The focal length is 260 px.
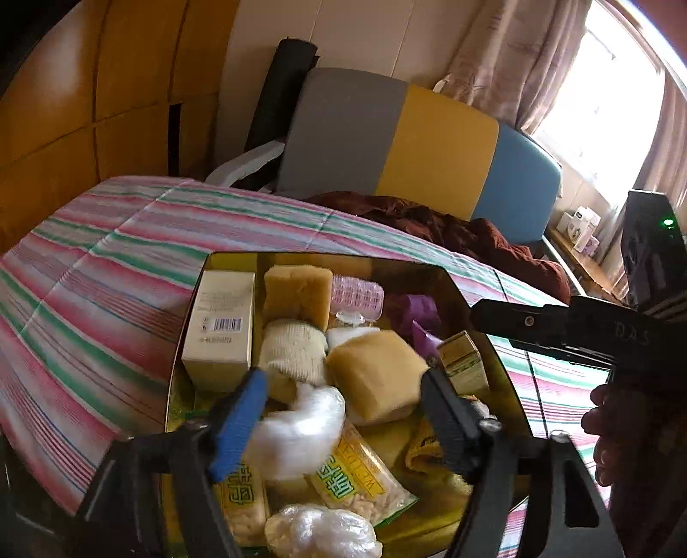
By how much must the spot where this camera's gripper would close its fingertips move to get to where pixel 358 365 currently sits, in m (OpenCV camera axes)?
(0.012, 0.012, 0.055)

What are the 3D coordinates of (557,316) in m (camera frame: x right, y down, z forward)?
(0.094, 0.007, 0.086)

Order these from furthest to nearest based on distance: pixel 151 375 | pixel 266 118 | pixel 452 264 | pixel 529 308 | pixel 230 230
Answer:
pixel 266 118, pixel 452 264, pixel 230 230, pixel 151 375, pixel 529 308

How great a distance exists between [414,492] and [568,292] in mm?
670

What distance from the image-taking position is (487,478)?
4.9cm

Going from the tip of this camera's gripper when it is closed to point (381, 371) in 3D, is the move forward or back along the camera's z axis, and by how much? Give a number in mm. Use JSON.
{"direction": "forward", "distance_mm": 52}

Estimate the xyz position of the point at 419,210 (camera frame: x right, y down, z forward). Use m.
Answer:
(0.207, -0.241, 0.657)

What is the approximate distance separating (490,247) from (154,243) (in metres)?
0.82

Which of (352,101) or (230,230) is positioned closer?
(230,230)

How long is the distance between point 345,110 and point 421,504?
3.416 feet

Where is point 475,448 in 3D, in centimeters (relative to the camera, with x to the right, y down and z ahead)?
(4.0, 4.5, 6.3)

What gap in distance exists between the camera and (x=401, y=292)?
32.7 centimetres

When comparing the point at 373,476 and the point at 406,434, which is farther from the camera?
the point at 406,434

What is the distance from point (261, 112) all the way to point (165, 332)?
1.01 meters

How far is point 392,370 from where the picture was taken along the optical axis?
0.19m

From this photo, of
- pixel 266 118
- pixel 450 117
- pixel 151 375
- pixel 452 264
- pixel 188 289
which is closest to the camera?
pixel 151 375

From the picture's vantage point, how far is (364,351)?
0.19 meters

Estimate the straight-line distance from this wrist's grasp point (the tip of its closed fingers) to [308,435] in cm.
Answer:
4.3

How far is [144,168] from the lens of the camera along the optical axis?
2.260 feet

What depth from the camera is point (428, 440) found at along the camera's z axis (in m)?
0.17

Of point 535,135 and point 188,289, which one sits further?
point 535,135

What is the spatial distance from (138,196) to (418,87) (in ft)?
3.12

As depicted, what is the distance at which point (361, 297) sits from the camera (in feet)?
0.90

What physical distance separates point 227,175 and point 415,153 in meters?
0.64

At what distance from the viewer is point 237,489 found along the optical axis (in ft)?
0.42

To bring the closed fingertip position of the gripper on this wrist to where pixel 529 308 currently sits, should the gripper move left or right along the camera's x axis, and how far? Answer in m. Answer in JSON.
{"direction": "right", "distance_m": 0.094}

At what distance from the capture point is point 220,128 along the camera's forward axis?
104.8 cm
